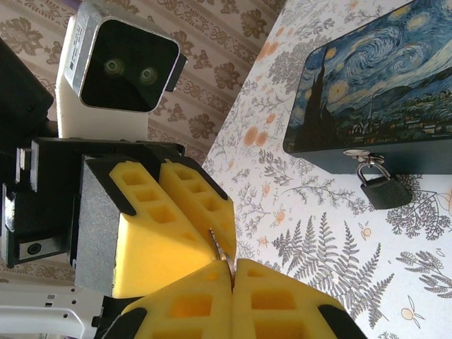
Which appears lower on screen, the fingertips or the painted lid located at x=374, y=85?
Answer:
The fingertips.
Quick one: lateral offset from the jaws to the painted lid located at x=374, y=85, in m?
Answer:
0.121m to the right.
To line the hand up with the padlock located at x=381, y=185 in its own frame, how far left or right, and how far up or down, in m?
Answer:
0.134m to the right / 0.042m down.
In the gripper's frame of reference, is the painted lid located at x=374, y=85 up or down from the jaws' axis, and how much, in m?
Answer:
0.039m up.
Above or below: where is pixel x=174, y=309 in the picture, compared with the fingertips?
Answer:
Below.
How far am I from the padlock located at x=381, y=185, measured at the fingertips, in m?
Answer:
About 0.199m.
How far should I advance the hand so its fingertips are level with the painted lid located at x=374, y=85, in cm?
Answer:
About 16.4cm.
